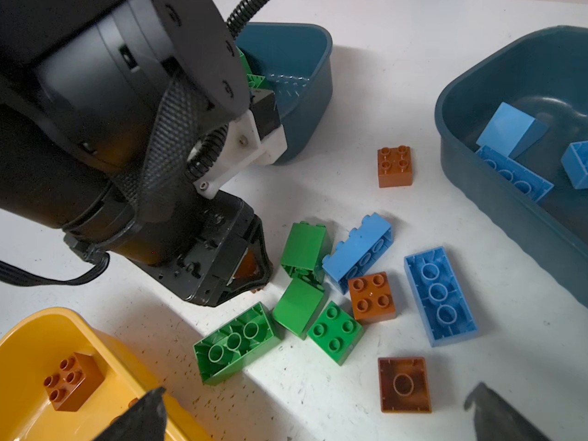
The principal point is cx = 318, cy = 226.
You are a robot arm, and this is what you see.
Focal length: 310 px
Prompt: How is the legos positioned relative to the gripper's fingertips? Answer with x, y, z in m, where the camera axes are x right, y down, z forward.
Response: (0.093, 0.000, 0.146)

